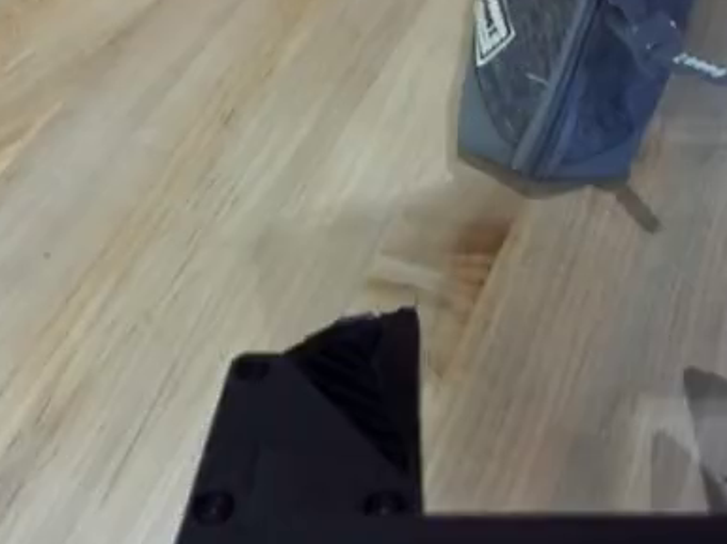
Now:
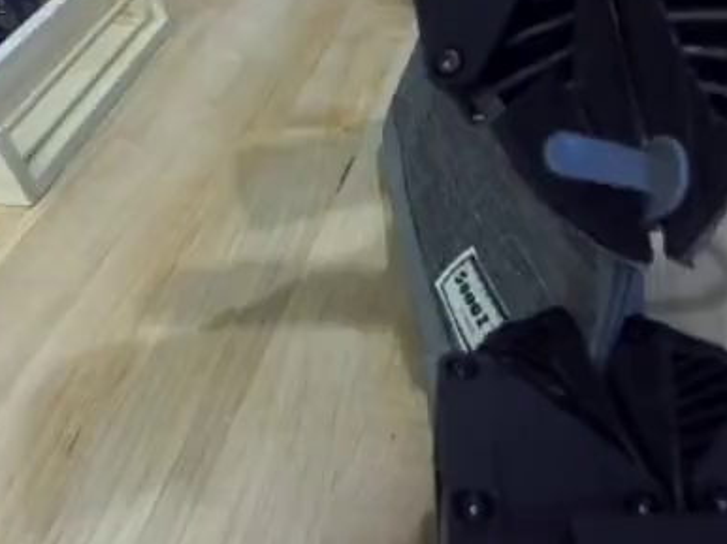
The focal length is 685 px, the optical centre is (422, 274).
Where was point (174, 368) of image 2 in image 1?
[307, 74]
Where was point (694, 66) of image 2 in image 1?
moved
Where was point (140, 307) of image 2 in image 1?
[285, 25]
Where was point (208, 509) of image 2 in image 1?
[322, 175]
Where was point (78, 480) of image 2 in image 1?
[231, 142]
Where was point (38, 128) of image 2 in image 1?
out of view
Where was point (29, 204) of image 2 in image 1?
out of view
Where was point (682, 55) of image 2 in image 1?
out of view
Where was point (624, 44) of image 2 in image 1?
out of view
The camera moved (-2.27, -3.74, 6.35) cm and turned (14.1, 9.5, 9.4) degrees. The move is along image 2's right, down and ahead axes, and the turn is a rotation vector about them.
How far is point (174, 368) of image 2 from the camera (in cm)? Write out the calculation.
Match in image 1: (307, 74)
Lens distortion: small
Corrected for the turn = (307, 74) rotated by (-14.1, -9.5, -9.4) degrees = (174, 273)
Shift in y = 273 - 368 = -95 px
Pixels from centre = 273 - 274 = -1 px
Depth = (focal length × move down - pixels from centre × move ahead) / shift = (685 × (-3.74) - (-1) × 6.35) / (-95) = (-2561.9 - (-6.35)) / (-95) = -2555.55 / (-95) = 26.9 cm
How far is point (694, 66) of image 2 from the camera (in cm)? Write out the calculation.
Match in image 1: it moved, so can't triangulate
Depth ≈ 14.8 cm
